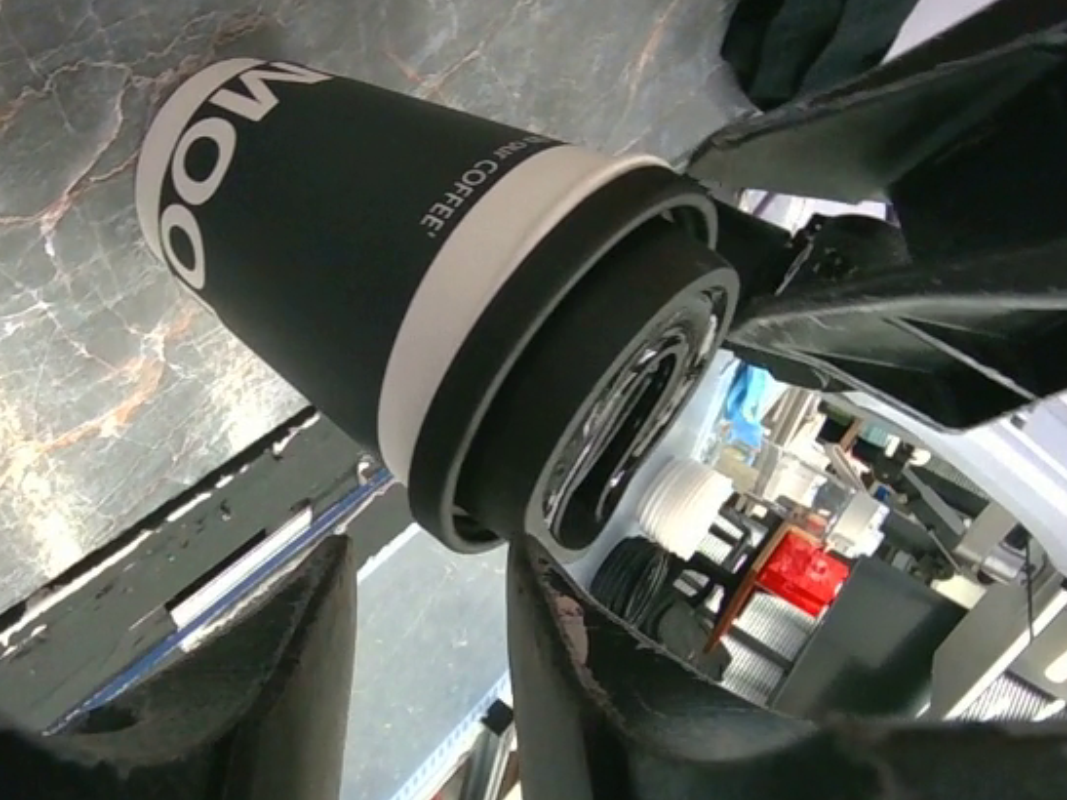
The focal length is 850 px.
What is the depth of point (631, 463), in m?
0.19
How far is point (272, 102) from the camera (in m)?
0.18
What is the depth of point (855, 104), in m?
0.21
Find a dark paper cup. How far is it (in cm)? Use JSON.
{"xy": [387, 231], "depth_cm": 15.1}
